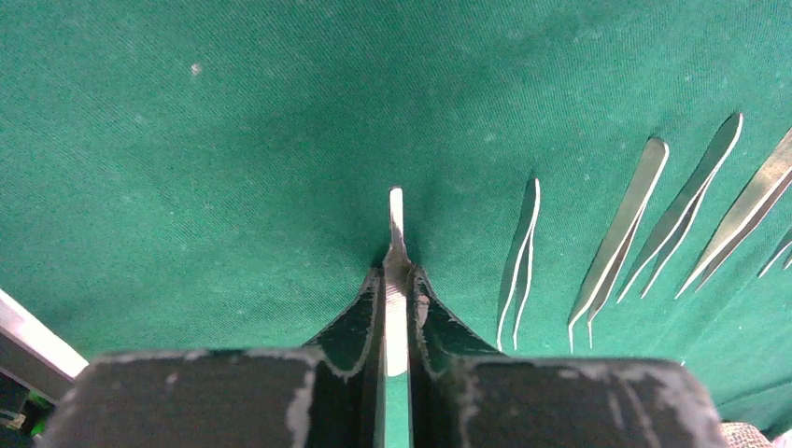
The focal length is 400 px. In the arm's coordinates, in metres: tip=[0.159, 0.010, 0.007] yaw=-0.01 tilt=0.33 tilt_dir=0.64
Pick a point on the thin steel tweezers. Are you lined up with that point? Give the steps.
Thin steel tweezers: pixel (768, 184)
Going straight down, the gripper lands at: (397, 275)
Offset right in the image ≈ 0.161 m
Offset up in the image ≈ 0.016 m
Image right, in the arm's axes = (cos(yaw), sin(yaw)) = (cos(-0.01), sin(-0.01)) = (1.000, -0.010)
Image up, in the arm's axes = (-sin(yaw), cos(yaw)) = (0.010, 1.000)
Move = offset right * image right + offset up * image up = 0.161 * (1.000, -0.010) + 0.016 * (0.010, 1.000) = (0.161, 0.014) m
New position = tip + move = (0.159, 0.010) + (0.161, 0.014) = (0.320, 0.024) m
Length of the move = sqrt(0.161^2 + 0.014^2) = 0.162 m
Lined up (within 0.02 m)? 0.162 >= 0.02, so no
